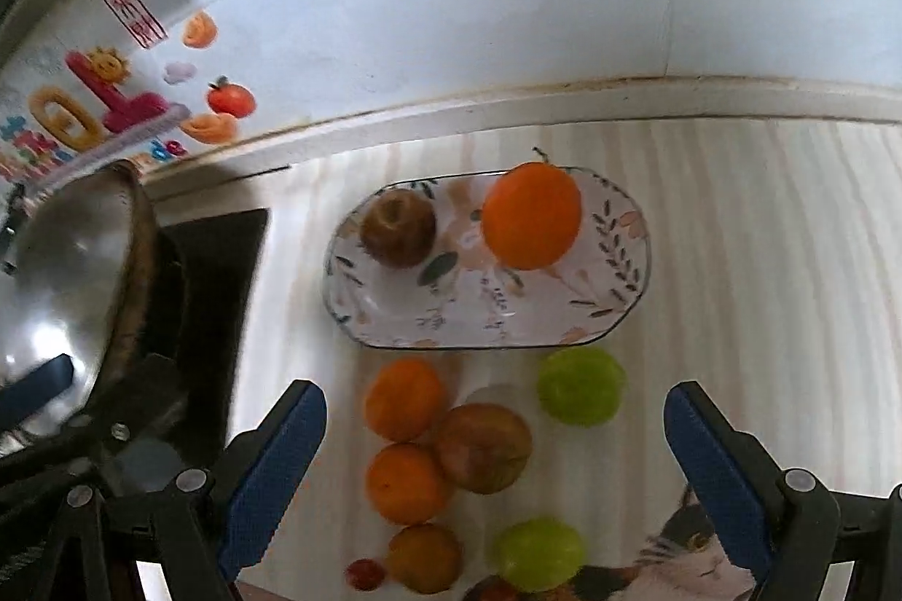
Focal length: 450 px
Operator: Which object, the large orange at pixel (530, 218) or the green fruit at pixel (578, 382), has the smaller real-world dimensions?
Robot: green fruit
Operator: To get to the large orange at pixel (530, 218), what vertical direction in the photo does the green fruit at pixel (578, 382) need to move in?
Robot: up
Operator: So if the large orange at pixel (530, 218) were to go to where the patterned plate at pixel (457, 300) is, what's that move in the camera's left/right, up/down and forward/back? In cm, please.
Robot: left 5.7, down 6.4 and forward 5.7
